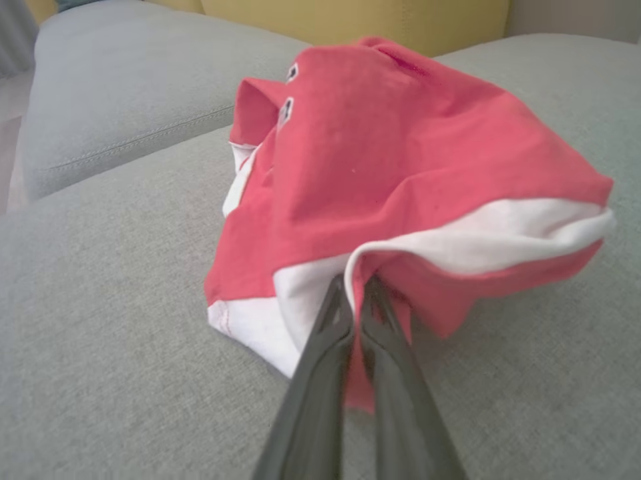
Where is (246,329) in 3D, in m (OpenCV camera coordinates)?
(-0.030, 0.037, 0.137)

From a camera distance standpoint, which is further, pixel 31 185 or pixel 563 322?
pixel 31 185

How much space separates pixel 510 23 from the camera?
649 millimetres

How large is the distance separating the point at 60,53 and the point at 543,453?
120.9 centimetres

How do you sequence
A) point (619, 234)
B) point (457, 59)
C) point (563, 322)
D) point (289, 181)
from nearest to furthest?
point (289, 181)
point (563, 322)
point (619, 234)
point (457, 59)

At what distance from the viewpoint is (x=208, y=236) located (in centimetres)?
20.2

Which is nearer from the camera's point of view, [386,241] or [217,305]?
[386,241]

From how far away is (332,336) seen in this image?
0.246 feet

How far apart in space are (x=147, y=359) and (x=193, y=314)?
2.7 centimetres

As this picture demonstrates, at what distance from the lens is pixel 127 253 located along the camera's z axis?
0.204 metres

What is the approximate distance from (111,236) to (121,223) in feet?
0.046

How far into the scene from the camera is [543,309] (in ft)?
0.450

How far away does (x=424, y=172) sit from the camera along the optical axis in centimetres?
11.1

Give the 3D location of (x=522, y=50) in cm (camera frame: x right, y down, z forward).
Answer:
(26.7, -25.3, 40.9)

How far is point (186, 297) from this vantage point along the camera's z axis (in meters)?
0.171

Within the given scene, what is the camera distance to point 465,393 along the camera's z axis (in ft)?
0.391

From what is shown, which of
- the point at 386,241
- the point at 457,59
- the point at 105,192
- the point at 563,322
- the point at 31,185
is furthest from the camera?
the point at 31,185

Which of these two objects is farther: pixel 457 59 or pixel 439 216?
pixel 457 59

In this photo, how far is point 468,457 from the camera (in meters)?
0.103

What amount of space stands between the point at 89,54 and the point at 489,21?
84.7 centimetres

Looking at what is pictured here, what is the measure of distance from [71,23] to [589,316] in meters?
1.879

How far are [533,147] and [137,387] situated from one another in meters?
0.181

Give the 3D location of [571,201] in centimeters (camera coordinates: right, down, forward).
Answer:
(8.1, -1.3, 9.7)
